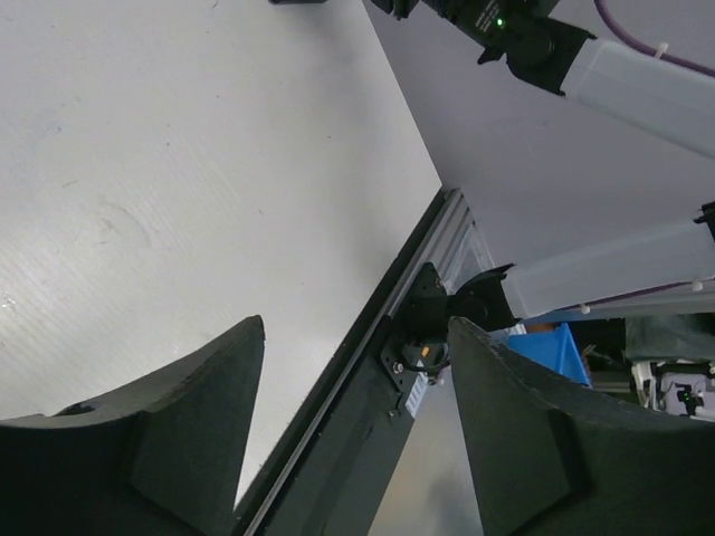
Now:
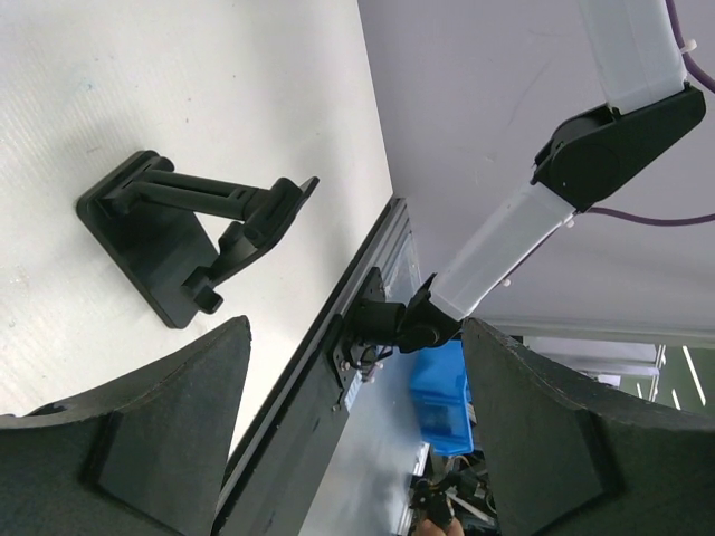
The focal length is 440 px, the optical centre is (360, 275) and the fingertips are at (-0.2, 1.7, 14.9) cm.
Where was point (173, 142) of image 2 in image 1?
[155, 166]
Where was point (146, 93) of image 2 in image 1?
[120, 126]
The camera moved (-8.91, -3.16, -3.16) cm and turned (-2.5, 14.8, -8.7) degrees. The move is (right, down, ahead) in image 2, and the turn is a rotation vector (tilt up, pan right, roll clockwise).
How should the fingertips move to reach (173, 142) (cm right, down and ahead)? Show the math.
Match in image 1: (155, 166)
Lens distortion: small
With the camera's turn undone = (155, 166) rotated by (2.5, -14.8, 8.7) degrees = (15, 79)
Disparity in x = 15 − 173 = -158 px
Pixels from centre = 15 − 360 = -345 px
Depth = (focal length × move right − pixels from centre × move ahead) / disparity = (440 × (-8.91) − (-345) × (-3.16)) / (-158) = (-3920.4 − 1090.2) / (-158) = -5010.6 / (-158) = 31.7 cm
Right of the camera ≈ -13.6 cm
Down from the camera ≈ -9.7 cm
From the fingertips = (right, down, depth) − fingertips = (-13.6, -9.7, 31.7) − (-0.2, 1.7, 14.9) = (-13.4, -11.4, 16.8) cm
Between the fingers? no
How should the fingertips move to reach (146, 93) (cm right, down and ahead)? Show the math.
Match in image 1: (120, 126)
Lens distortion: small
With the camera's turn undone = (120, 126) rotated by (2.5, -14.8, 8.7) degrees = (-27, 19)
Disparity in x = -27 − 146 = -173 px
Pixels from centre = -27 − 360 = -387 px
Depth = (focal length × move right − pixels from centre × move ahead) / disparity = (440 × (-8.91) − (-387) × (-3.16)) / (-173) = (-3920.4 − 1222.92) / (-173) = -5143.32 / (-173) = 29.7 cm
Right of the camera ≈ -14.6 cm
Down from the camera ≈ -12.4 cm
From the fingertips = (right, down, depth) − fingertips = (-14.6, -12.4, 29.7) − (-0.2, 1.7, 14.9) = (-14.4, -14.1, 14.8) cm
Between the fingers? no
